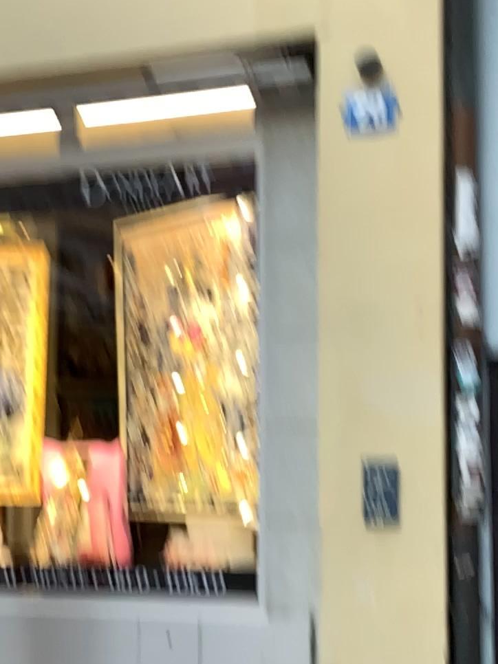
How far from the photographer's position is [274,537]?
4622 millimetres

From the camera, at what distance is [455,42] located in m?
4.33

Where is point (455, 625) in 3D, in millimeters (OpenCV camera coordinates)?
(776, 1104, 4088)

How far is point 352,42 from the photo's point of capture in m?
4.49

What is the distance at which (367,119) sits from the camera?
443cm

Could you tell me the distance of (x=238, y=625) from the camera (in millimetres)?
4581

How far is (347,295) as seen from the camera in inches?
172

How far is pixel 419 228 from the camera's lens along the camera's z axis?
4302 millimetres

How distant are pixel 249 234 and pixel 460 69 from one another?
44.2 inches

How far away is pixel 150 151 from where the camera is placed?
16.2 ft

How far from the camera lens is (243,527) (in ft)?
15.6

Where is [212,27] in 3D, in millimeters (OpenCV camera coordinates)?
(-152, -1292, 4738)

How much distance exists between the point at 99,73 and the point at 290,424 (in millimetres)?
1732

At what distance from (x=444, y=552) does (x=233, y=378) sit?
126 cm

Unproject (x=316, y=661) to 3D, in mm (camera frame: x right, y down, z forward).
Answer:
(266, 1308, 4312)
